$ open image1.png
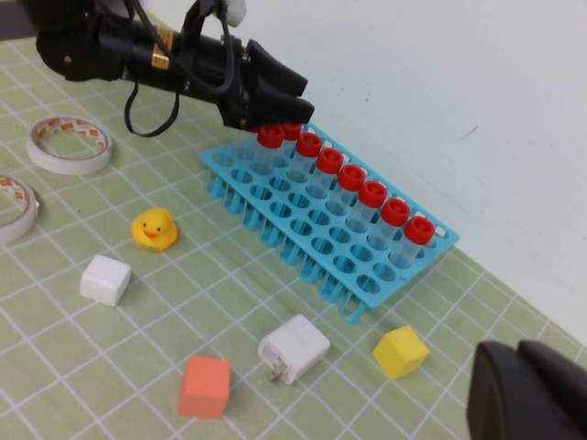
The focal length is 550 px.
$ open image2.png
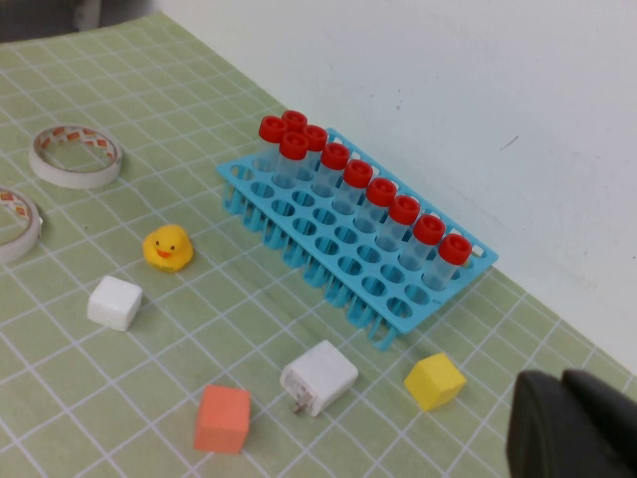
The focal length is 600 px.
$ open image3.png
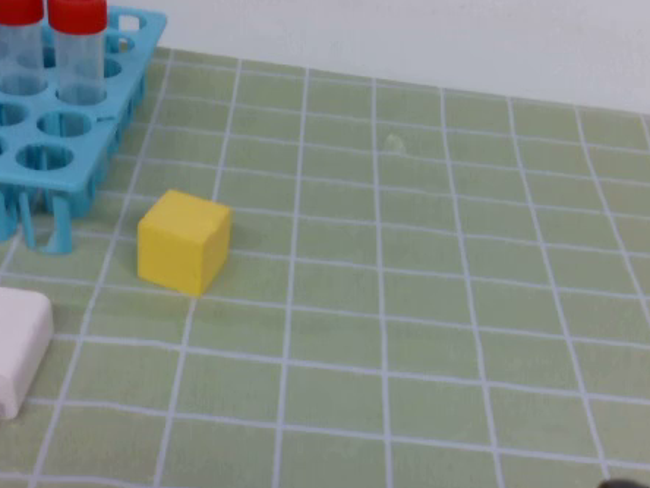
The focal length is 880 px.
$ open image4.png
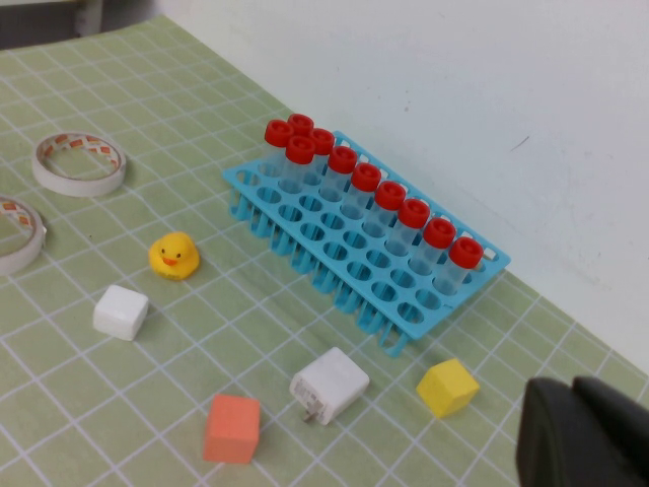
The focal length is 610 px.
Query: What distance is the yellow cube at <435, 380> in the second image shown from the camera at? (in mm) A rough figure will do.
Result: Around 543 millimeters
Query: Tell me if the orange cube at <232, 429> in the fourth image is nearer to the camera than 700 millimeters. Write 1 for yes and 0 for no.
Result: 1
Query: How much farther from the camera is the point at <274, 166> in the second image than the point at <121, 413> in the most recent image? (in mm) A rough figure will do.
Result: 205 millimeters
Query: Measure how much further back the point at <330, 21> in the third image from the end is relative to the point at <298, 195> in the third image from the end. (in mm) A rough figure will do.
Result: Around 136 millimeters
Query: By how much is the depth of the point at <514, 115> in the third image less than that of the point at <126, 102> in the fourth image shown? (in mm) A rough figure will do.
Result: 158 millimeters
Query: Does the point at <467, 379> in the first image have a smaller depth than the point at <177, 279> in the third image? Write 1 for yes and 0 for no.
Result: 0
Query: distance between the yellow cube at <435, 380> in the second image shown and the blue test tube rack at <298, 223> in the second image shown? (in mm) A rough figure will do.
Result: Around 217 millimeters
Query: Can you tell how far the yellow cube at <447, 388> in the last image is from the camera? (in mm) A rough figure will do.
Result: Around 542 millimeters
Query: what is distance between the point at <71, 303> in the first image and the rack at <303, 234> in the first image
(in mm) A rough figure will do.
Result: Around 253 millimeters
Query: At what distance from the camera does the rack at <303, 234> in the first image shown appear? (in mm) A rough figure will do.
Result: Around 630 millimeters
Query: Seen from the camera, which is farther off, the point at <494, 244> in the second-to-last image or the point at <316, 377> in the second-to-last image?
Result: The point at <494, 244> in the second-to-last image
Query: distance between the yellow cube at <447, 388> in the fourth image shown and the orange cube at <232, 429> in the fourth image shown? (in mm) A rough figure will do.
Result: Around 199 millimeters
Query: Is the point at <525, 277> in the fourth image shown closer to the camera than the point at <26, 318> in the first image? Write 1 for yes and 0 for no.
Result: 0
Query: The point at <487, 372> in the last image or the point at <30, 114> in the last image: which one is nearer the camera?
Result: The point at <487, 372> in the last image
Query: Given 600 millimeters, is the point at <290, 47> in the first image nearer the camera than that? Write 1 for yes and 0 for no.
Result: 0
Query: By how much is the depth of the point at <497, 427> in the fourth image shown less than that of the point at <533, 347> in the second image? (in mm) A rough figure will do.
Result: 100 millimeters
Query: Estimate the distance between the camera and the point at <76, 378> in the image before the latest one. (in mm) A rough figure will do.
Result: Around 390 millimeters
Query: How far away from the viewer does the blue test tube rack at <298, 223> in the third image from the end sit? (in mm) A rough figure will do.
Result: Around 642 millimeters
